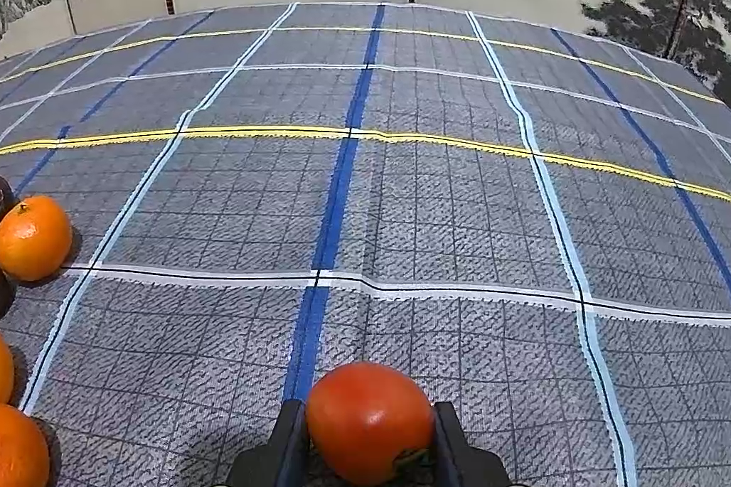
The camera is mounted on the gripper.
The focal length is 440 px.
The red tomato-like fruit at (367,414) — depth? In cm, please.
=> 10.0 cm
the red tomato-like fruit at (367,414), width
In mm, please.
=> 29 mm
